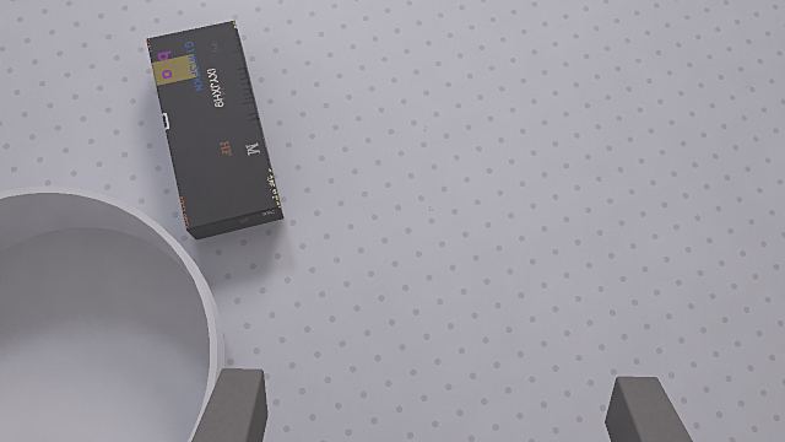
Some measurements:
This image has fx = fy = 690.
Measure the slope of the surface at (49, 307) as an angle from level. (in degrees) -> 0
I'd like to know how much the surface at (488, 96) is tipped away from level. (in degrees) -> 0
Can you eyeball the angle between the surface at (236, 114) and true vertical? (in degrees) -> 90
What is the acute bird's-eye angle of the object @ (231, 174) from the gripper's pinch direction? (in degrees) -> 74
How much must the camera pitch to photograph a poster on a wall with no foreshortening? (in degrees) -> 76
